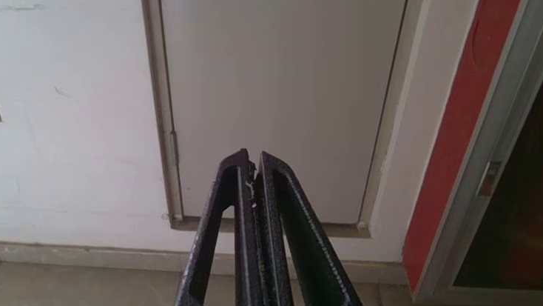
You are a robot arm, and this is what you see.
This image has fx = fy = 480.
> need distance the spot at (245, 114) to the spot at (162, 211)
Report lengths in cm. Just the number.
38
> distance from camera to the spot at (162, 211), in cm? Just the number.
133
> Depth of the spot at (292, 90) from the viewer, in cm? Just the number.
114
